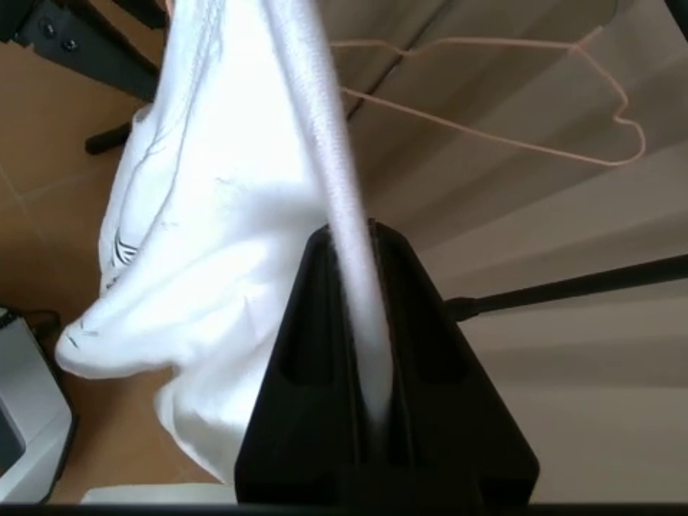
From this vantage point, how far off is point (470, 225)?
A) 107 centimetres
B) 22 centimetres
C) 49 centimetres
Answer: A) 107 centimetres
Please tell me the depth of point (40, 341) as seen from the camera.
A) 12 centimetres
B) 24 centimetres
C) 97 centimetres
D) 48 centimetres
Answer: C) 97 centimetres
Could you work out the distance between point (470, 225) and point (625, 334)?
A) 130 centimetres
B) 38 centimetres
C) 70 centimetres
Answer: B) 38 centimetres
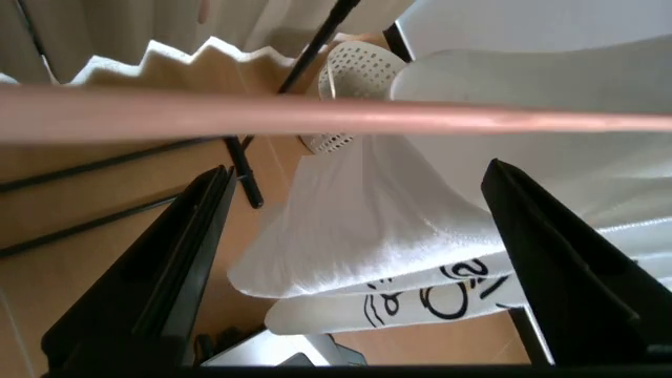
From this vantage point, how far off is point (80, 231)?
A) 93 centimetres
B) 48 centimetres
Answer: A) 93 centimetres
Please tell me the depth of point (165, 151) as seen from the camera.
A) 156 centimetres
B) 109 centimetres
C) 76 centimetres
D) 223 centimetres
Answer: B) 109 centimetres
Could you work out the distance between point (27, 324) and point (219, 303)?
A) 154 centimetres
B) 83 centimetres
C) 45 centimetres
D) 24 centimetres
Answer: C) 45 centimetres
